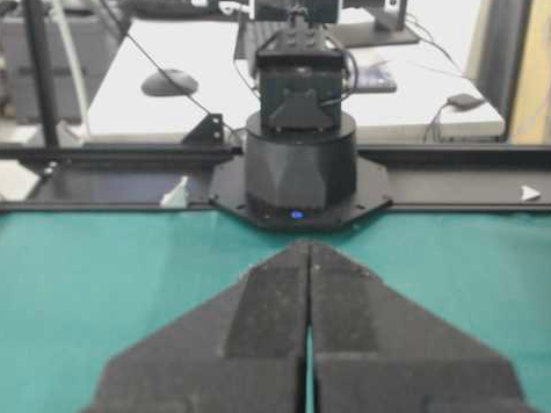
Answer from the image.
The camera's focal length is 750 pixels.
Okay, pixel column 493, row 299 versus pixel column 231, row 132: which one's closer to the camera? Format: JSON
=> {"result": "pixel column 493, row 299"}
Q: distance between pixel column 375, row 211 and pixel column 231, row 132 in centimeters? Format: JSON
=> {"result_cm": 26.6}
Let me check the distance from pixel column 493, row 299 to pixel column 452, row 251. Report lengths in centimeters. Format: JSON
=> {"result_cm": 8.8}
Can you tell how far pixel column 420, row 270 is from the camera in centimeters? Format: JSON
=> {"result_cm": 71.7}
How far away from the viewer does pixel column 452, row 251 sit in centimeters? Format: JSON
=> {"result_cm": 74.9}
How far does pixel column 536, row 267 lie from the point of view of this shot in centimeters? Format: JSON
=> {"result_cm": 71.9}
is the camera less than 110 centimeters away from pixel column 209, row 261
Format: JSON
=> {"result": true}
